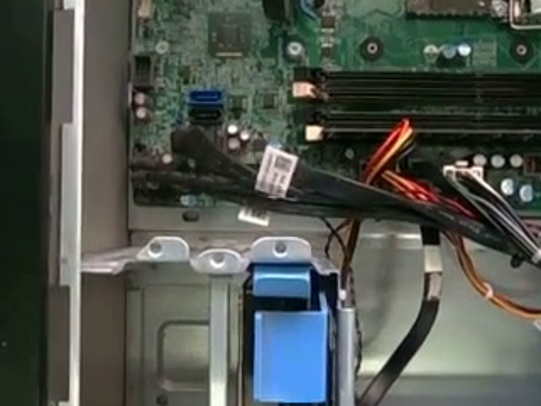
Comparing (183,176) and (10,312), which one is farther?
(183,176)

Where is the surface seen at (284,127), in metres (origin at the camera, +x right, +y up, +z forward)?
(0.007, 0.037, 0.336)

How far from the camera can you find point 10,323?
17.8 centimetres

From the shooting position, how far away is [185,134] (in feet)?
0.967

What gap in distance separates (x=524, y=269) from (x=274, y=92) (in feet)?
0.521

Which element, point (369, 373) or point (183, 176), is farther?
point (369, 373)

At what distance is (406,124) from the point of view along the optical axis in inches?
10.79

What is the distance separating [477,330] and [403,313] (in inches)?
1.57

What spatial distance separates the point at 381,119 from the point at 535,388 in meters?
0.163

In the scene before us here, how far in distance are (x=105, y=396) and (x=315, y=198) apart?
0.434 feet

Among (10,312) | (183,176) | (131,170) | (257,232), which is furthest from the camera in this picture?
(257,232)

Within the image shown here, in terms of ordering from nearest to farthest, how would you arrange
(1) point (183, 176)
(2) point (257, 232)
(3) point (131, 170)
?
(1) point (183, 176)
(3) point (131, 170)
(2) point (257, 232)

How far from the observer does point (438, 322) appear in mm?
349

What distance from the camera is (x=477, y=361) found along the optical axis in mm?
348

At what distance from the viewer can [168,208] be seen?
344 millimetres

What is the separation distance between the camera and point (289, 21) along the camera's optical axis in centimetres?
31.2

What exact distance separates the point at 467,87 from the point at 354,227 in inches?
3.94

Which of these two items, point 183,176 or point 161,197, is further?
point 161,197

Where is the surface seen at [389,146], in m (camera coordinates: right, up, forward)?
(0.048, 0.023, 0.269)

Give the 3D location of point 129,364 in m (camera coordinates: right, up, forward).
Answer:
(-0.073, -0.083, 0.347)

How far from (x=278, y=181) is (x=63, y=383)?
11.5 cm

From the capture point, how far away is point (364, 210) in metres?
0.269

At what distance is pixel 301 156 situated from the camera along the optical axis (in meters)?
0.335
